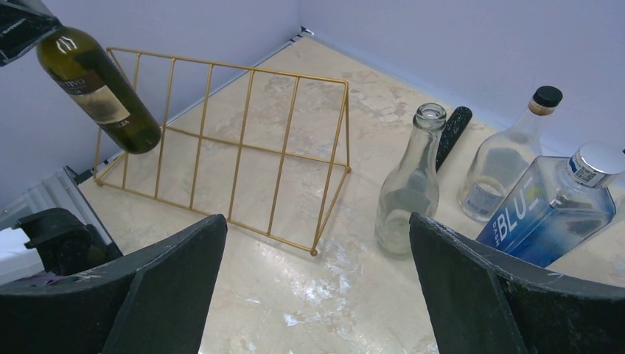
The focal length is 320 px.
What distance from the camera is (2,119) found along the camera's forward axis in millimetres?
593

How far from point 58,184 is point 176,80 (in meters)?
0.352

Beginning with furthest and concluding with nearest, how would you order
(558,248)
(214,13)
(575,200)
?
(214,13)
(558,248)
(575,200)

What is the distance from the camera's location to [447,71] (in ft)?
2.336

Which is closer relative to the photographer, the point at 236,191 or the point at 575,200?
the point at 575,200

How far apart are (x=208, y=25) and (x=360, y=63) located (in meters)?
0.394

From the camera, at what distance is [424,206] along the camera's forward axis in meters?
0.407

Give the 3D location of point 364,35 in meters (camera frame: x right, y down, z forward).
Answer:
(0.119, -0.375, 0.822)

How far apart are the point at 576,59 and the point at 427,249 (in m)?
0.605

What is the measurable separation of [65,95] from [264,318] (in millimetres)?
598

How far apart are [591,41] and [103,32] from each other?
2.872 ft

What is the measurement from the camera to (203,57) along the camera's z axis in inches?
32.23

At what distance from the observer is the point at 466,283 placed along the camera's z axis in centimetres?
8.8

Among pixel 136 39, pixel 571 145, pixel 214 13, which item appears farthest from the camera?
pixel 214 13

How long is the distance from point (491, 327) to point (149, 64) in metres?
0.841

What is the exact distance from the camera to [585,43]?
0.504 meters

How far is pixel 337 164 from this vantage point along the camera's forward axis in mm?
654

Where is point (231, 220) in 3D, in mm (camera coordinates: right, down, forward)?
(-166, 74, 612)

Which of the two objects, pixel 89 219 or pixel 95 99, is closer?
pixel 95 99

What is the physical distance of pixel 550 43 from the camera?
1.761 feet

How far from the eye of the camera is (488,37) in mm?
603

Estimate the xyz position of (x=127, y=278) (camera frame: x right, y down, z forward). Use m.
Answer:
(-0.048, 0.024, 0.080)

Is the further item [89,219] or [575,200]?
[89,219]
